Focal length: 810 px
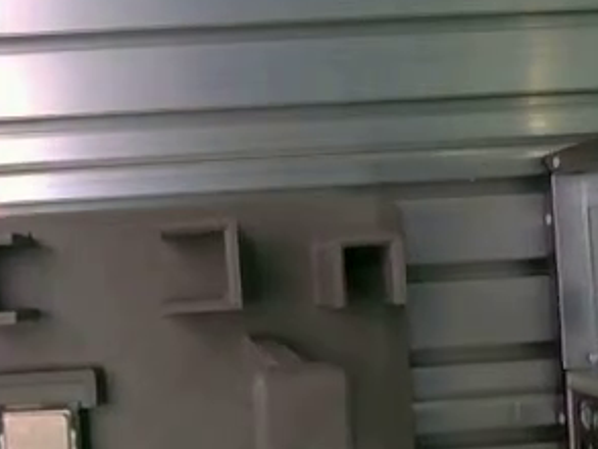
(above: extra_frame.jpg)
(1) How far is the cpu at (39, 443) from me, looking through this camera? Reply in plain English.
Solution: I'd say 0.346 meters.
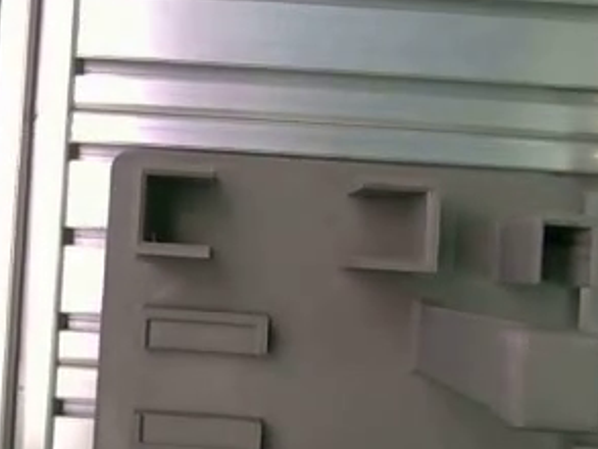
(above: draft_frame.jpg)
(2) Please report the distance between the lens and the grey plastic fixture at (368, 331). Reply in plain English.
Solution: Somewhere near 0.376 meters.
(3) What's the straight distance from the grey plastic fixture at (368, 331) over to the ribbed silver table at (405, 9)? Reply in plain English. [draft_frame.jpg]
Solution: That's roughly 0.153 meters.
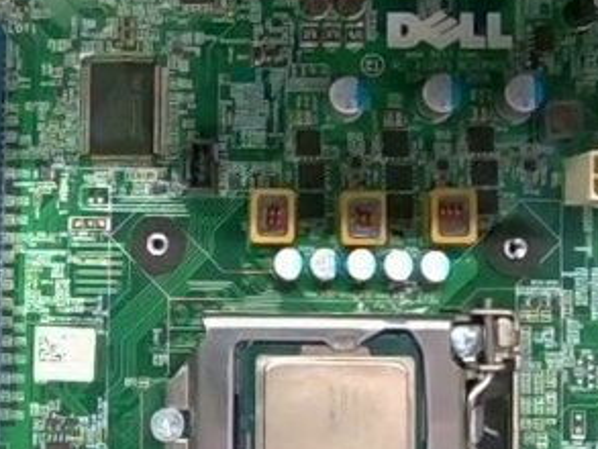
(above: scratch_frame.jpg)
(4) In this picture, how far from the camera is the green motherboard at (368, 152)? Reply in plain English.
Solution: 0.176 meters, roughly.
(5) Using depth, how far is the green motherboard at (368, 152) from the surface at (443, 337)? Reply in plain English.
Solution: My estimate is 0.042 meters.
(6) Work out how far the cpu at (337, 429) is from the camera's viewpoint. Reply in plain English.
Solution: That's 0.166 meters.
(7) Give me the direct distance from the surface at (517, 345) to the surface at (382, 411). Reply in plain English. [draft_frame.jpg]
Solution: It's about 0.143 meters.
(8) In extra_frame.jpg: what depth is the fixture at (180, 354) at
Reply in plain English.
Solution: Maybe 0.370 meters.
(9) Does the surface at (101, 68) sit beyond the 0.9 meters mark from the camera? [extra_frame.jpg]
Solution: Nope.
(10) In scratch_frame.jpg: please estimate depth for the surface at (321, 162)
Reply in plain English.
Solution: It's roughly 0.175 meters from the lens.
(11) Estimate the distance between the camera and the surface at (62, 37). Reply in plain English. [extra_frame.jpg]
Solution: 0.379 meters or so.
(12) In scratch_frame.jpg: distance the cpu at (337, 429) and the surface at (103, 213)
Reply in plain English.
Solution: It's about 0.067 meters.
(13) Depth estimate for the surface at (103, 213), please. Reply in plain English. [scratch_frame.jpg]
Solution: The surface at (103, 213) sits about 0.171 meters away.
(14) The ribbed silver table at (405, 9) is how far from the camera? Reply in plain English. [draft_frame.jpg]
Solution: Roughly 0.394 meters from the viewpoint.
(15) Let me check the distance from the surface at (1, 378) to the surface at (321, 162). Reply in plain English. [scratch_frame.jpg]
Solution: ~0.083 meters
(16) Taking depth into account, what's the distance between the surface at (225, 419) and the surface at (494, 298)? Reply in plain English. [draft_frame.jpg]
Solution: It comes to 0.135 meters.
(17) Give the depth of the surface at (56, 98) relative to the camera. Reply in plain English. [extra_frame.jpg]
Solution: Approximately 0.376 meters.
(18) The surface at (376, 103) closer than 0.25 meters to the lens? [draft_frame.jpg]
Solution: Nope.
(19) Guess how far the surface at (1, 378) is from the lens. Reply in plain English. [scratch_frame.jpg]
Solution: 0.167 meters.
